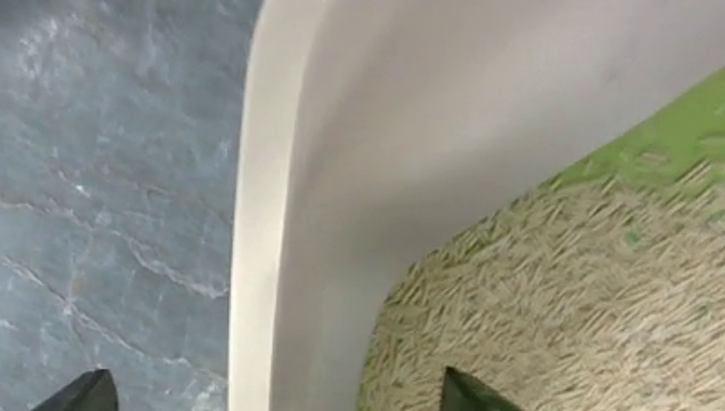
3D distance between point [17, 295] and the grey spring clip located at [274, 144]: not visible
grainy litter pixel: [700, 350]
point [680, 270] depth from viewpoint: 25.8 centimetres
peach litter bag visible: no
